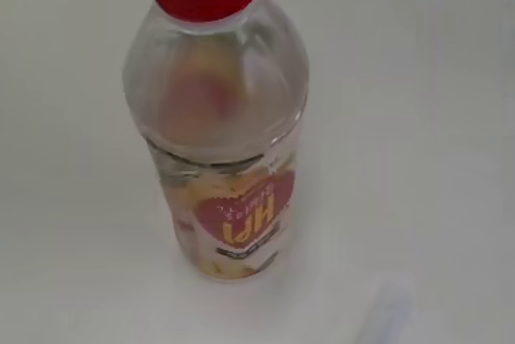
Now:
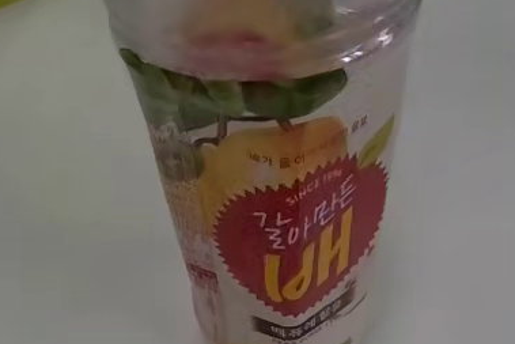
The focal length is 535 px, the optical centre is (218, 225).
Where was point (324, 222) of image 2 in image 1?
[257, 204]
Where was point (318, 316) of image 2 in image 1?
[256, 244]
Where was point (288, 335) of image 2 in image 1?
[238, 256]
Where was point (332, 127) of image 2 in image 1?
[258, 169]
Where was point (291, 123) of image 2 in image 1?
[236, 174]
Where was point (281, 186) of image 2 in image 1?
[231, 197]
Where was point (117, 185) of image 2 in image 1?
[106, 128]
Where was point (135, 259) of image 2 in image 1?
[127, 191]
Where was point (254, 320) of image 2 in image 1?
[217, 249]
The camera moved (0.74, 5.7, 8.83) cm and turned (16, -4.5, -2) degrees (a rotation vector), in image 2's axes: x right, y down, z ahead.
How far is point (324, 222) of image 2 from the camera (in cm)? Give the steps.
Match in image 1: (257, 204)
Lens distortion: small
Without the rotation = (257, 204) rotated by (-16, 4.5, 2) degrees = (300, 359)
Disparity in y = 359 - 222 = 137 px
Pixels from centre = 359 - 225 = 134 px
Depth = (focal length * move down - pixels from centre * move ahead) / disparity = (535 * 5.7 - 134 * 8.83) / 137 = (3049.5 - 1183.22) / 137 = 1866.28 / 137 = 13.6 cm
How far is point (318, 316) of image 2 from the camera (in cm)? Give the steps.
Match in image 1: (256, 244)
Lens distortion: small
Without the rotation = (256, 244) rotated by (-16, 4.5, 2) degrees = (298, 402)
Disparity in y = 402 - 316 = 86 px
Pixels from centre = 402 - 225 = 177 px
Depth = (focal length * move down - pixels from centre * move ahead) / disparity = (535 * 5.7 - 177 * 8.83) / 86 = (3049.5 - 1562.91) / 86 = 1486.59 / 86 = 17.3 cm
